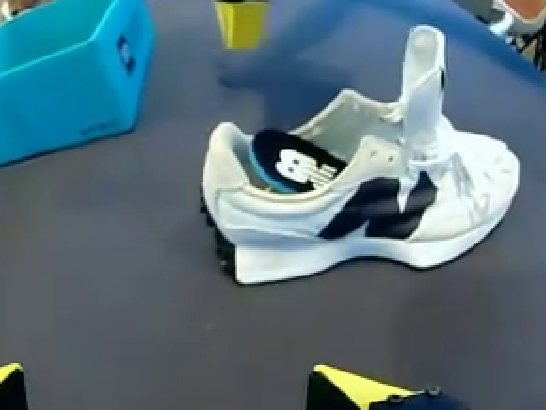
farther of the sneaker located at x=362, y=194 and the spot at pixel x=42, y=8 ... The spot at pixel x=42, y=8
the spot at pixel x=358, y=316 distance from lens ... 296 millimeters
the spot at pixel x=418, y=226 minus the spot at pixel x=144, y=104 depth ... -246 millimeters
